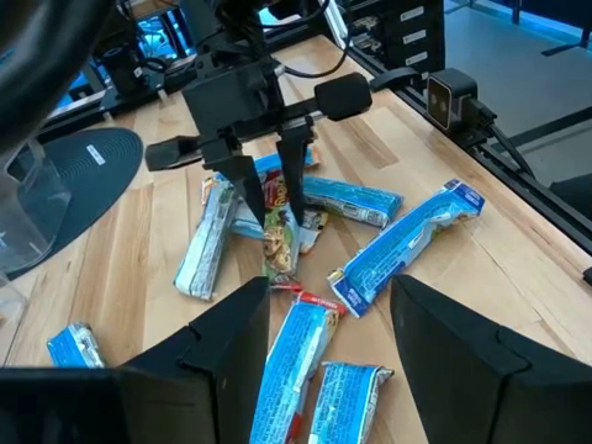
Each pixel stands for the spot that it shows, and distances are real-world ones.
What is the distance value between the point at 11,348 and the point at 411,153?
1.348 ft

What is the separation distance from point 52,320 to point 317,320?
261 mm

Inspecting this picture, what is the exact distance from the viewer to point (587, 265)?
255 millimetres

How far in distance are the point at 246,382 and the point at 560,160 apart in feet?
5.829

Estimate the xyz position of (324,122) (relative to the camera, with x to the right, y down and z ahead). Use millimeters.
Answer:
(35, -121, 489)

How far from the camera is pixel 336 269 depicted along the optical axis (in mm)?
313

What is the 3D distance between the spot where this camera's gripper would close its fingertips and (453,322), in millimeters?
39

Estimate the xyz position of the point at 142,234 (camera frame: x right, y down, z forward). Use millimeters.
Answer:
(-163, 14, 424)

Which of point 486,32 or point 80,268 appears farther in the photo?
point 486,32

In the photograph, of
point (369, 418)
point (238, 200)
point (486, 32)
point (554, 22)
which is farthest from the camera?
point (486, 32)

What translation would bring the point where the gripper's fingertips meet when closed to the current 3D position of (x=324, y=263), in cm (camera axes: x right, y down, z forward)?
(1.3, 1.3, 21.3)

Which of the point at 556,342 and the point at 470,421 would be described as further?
the point at 556,342

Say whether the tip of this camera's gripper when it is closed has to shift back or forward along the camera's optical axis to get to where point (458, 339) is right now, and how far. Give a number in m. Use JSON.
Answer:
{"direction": "back", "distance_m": 0.040}

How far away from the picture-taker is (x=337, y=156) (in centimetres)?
42.8

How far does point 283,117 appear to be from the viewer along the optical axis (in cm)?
31.3

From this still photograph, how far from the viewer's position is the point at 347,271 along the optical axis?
0.292 meters

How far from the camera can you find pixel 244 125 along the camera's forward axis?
0.317m

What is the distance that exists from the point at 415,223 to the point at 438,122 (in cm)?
15.6

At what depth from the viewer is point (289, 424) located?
217mm

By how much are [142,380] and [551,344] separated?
254 millimetres

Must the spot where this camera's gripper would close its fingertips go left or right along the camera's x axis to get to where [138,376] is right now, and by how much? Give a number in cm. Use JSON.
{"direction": "left", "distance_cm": 2.5}

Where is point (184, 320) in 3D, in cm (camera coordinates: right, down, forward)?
(-9.0, 7.9, 32.0)

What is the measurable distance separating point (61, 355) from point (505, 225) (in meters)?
0.350

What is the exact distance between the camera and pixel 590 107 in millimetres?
1686

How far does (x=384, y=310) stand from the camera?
0.900 ft

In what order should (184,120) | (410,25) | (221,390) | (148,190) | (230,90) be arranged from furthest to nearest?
1. (410,25)
2. (184,120)
3. (148,190)
4. (230,90)
5. (221,390)

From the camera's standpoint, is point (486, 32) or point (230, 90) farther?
point (486, 32)
